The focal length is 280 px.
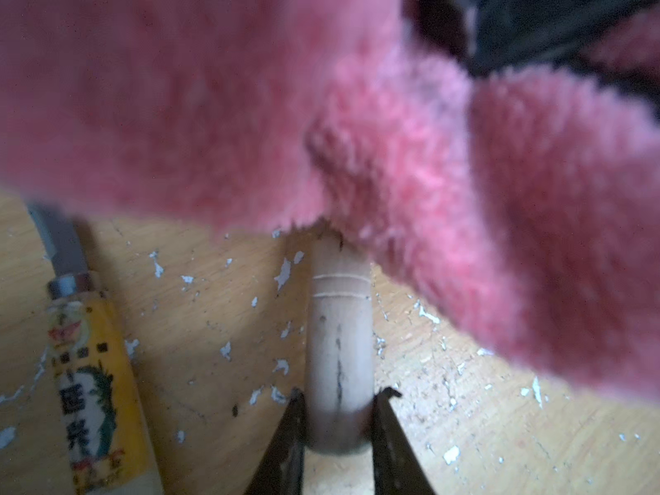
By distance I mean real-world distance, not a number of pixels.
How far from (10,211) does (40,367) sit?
0.065 m

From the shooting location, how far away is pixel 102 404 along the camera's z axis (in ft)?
0.321

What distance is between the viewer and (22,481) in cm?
10.7

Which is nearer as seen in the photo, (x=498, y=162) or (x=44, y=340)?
(x=498, y=162)

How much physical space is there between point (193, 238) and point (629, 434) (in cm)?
24.6

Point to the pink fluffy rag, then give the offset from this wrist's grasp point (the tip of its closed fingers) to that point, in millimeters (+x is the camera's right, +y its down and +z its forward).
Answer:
[399, 142], offset (12, -71, -39)

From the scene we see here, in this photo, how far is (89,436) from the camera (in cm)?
9.4

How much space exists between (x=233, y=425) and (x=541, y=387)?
0.154m

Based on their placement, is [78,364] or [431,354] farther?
[431,354]

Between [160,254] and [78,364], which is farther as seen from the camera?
[160,254]

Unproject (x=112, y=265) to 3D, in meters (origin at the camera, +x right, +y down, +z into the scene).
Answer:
(-0.097, 0.008, 0.125)

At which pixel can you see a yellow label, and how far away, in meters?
(92, 376), 0.099 meters

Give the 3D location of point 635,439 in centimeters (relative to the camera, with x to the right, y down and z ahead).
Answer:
(16.5, 9.7, 14.5)

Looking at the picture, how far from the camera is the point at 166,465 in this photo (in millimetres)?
113

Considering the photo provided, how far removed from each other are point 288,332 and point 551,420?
14.2 cm

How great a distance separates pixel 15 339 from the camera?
11.5 centimetres

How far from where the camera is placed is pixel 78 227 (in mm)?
126

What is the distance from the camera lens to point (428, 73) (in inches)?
2.20

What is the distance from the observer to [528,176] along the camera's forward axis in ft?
0.173
